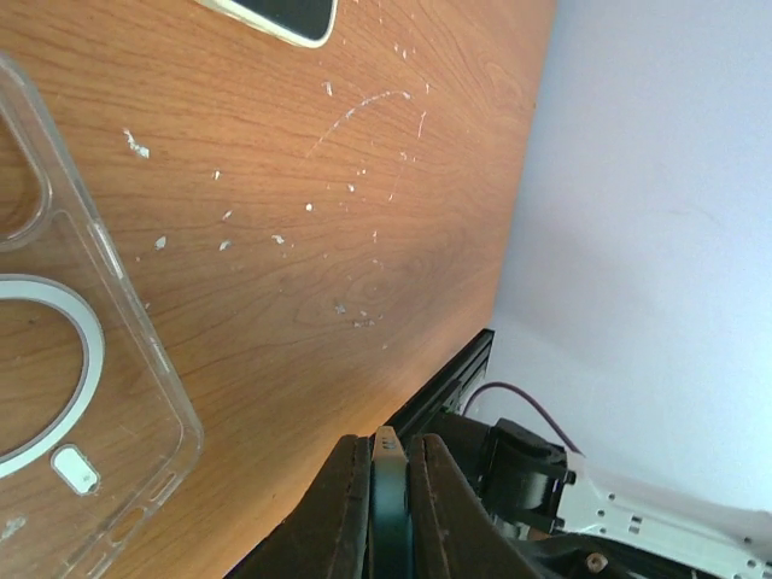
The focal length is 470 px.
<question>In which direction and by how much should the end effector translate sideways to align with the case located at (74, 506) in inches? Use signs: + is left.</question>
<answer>3.9</answer>
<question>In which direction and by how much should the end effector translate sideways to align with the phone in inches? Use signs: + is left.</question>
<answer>1.3</answer>
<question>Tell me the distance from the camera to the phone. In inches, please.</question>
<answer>6.9</answer>
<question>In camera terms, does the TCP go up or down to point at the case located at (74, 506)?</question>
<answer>down</answer>
